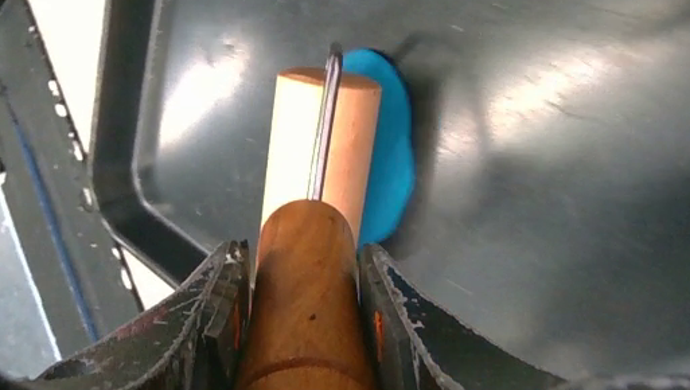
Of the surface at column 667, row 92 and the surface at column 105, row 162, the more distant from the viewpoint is the surface at column 105, row 162.
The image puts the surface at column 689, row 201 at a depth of 18.9 centimetres.
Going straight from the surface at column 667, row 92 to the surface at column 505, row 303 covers 9.6 centimetres.
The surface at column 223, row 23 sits 29.1 centimetres from the camera.
